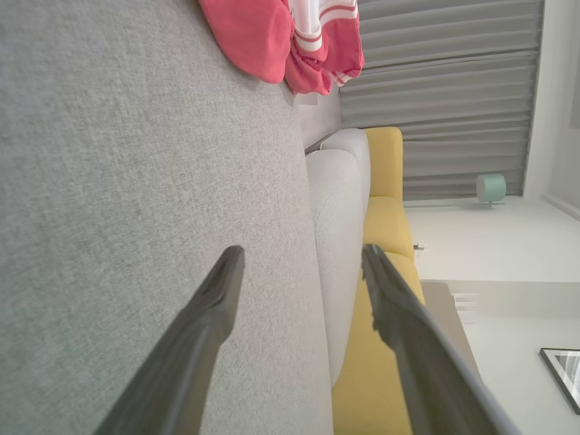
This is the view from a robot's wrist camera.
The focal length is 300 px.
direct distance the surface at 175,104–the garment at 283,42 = 94 mm
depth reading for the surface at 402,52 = 3211 mm
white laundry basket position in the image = not in view
